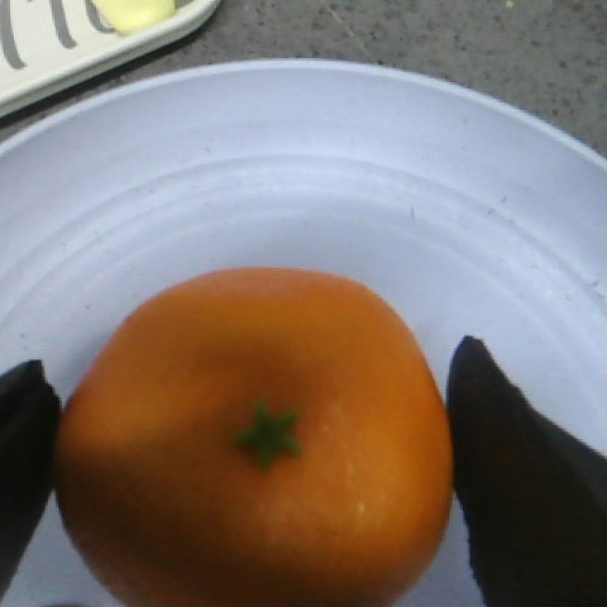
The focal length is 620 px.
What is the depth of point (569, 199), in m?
0.16
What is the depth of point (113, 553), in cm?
9.4
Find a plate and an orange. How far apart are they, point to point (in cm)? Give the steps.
Plate: pixel (401, 182), depth ≈ 17.3 cm
Orange: pixel (252, 458), depth ≈ 9.0 cm
Difference in the image plane ≈ 6.5 cm
Depth difference = 17.3 − 9.0 = 8.3 cm
Straight-line distance = √(difference in the image plane² + depth difference²) = √(6.5² + 8.3²) = 10.5 cm
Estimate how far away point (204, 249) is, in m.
0.17
